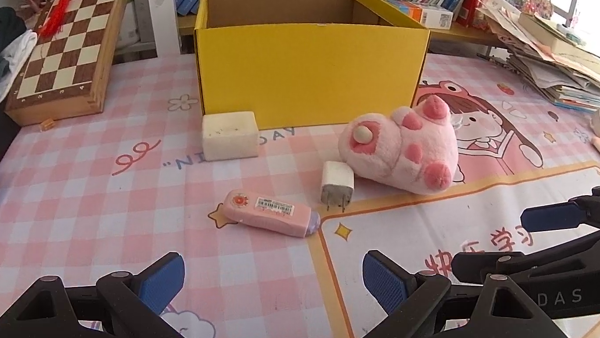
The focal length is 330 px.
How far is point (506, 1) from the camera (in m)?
0.538
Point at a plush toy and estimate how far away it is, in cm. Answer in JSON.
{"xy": [406, 150], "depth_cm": 24.4}
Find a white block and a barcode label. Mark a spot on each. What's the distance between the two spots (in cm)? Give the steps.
White block: pixel (231, 136), depth ≈ 29.7 cm
Barcode label: pixel (263, 203), depth ≈ 25.0 cm
Difference across the image ≈ 6.5 cm
Depth difference = 29.7 - 25.0 = 4.7 cm
Total distance = sqrt(difference across the image^2 + depth difference^2) = sqrt(6.5^2 + 4.7^2) = 8.0 cm
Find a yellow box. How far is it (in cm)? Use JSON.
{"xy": [309, 55], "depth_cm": 28.9}
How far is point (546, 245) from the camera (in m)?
0.235
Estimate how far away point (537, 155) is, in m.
0.336
